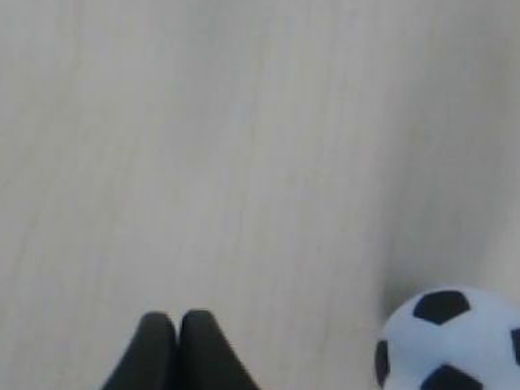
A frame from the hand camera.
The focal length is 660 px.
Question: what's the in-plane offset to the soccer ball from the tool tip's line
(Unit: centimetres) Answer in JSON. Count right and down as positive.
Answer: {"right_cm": 5.3, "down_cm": 0.5}

